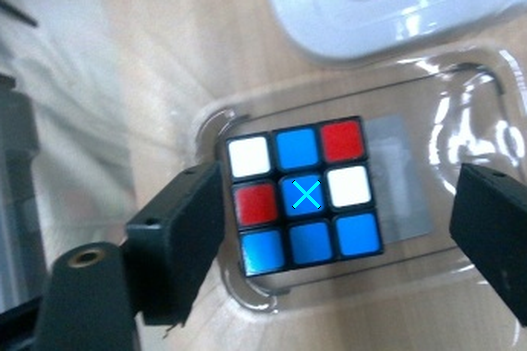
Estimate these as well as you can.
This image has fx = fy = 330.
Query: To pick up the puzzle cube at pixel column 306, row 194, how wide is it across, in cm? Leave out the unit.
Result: 5.5
